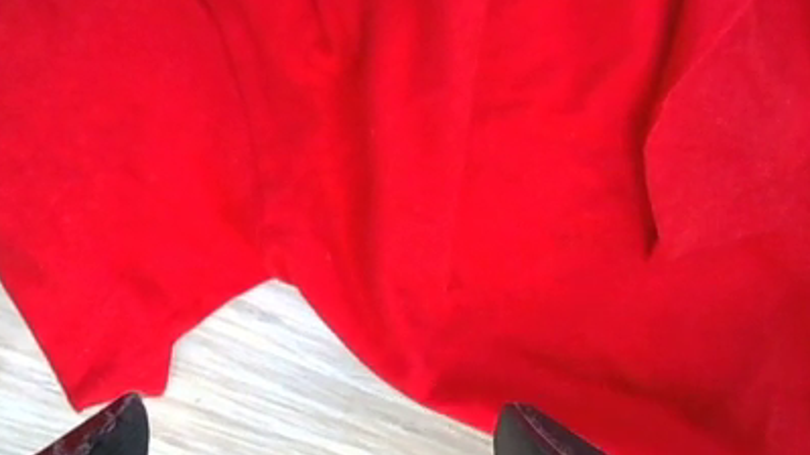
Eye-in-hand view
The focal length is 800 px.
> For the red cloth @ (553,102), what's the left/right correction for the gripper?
85 millimetres to the right
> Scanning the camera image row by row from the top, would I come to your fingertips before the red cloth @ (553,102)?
no
